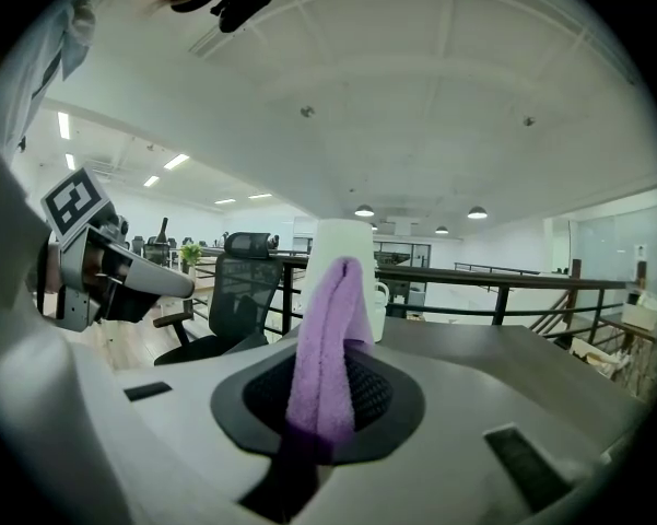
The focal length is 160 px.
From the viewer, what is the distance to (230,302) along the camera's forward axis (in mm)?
905

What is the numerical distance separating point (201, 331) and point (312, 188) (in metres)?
3.737

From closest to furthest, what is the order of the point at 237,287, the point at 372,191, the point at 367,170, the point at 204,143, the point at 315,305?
1. the point at 315,305
2. the point at 237,287
3. the point at 204,143
4. the point at 367,170
5. the point at 372,191

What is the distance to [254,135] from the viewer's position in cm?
202.7

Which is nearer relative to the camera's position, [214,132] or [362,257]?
[362,257]

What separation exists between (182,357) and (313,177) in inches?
161.31

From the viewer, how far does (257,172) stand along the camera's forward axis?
242.2 centimetres

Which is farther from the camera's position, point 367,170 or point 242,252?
point 367,170

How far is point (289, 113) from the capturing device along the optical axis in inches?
84.10

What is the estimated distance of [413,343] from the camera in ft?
1.824

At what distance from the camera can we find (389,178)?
3.940 meters

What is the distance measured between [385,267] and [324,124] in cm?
294.0

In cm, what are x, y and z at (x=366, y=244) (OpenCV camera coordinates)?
(7.0, -3.3, 29.4)

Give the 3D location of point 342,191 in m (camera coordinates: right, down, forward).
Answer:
(0.446, -2.161, 4.779)

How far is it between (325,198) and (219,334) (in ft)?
14.729

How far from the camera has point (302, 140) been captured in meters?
2.806

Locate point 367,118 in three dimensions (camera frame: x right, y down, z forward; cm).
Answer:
(70.4, -247.1, 223.7)

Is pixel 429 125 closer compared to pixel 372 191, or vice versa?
pixel 429 125

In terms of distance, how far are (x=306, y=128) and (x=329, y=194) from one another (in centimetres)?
230.8

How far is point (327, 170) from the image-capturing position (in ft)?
12.453

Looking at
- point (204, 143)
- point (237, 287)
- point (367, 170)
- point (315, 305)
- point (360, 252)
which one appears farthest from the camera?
point (367, 170)

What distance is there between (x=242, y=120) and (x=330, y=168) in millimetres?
2405

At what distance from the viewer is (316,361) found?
7.2 centimetres
